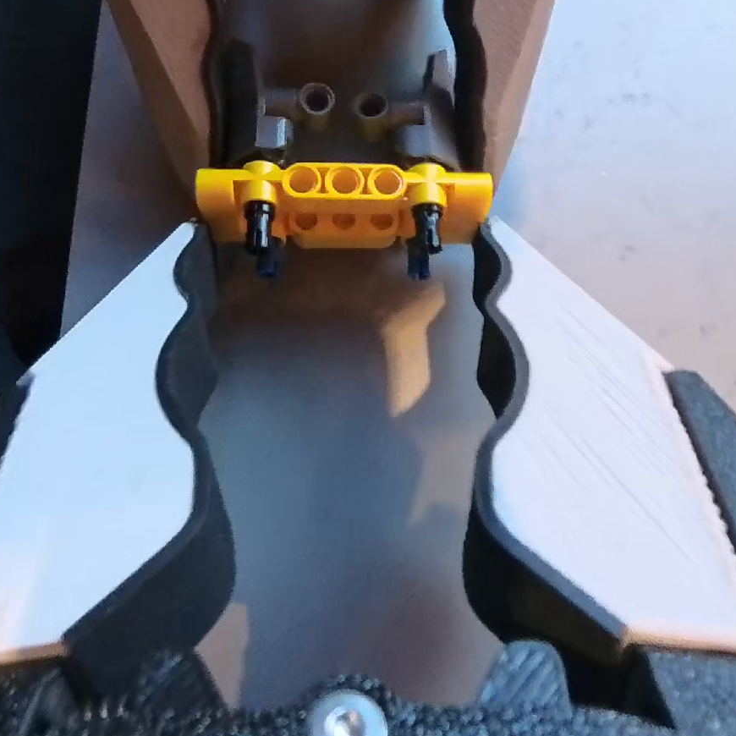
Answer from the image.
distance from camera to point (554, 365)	9.6 centimeters.
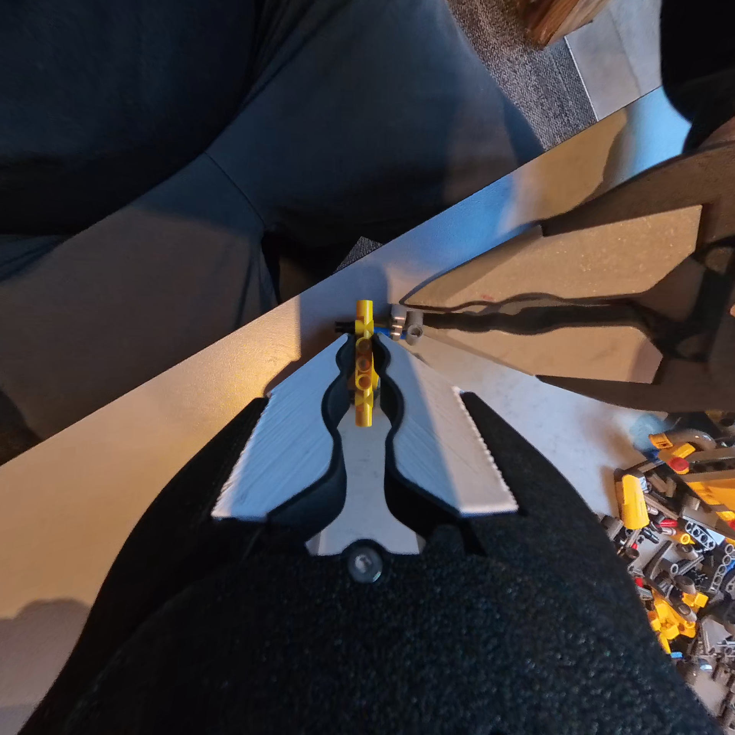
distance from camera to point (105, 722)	3.7 centimeters.
